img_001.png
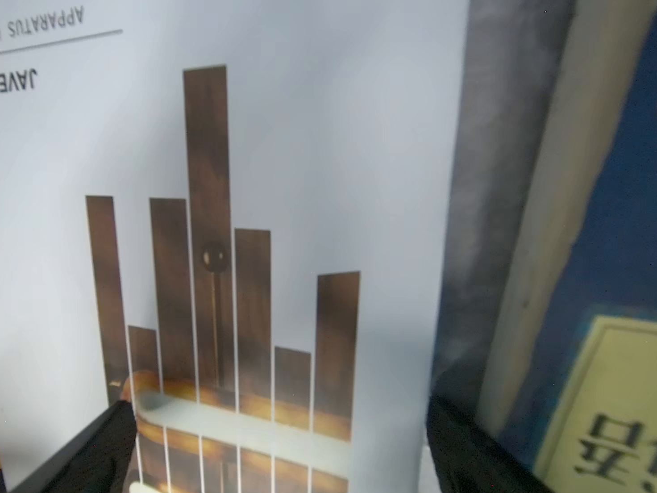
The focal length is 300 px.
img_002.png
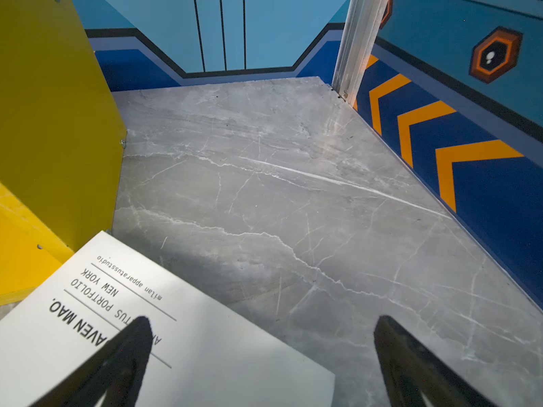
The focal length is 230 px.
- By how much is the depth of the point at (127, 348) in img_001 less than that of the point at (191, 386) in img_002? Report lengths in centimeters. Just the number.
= 2.8
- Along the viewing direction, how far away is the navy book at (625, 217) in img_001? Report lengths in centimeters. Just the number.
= 7.4
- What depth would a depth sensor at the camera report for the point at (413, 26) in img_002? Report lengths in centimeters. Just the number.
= 31.8
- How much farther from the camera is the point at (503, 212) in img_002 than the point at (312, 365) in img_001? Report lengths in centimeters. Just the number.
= 17.2
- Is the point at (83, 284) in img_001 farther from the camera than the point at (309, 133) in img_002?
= no
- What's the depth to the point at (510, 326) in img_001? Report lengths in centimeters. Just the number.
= 9.0
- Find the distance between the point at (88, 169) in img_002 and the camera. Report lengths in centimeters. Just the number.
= 17.6
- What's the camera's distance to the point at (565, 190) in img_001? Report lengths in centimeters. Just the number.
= 8.0
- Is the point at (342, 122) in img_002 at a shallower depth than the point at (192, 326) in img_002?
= no
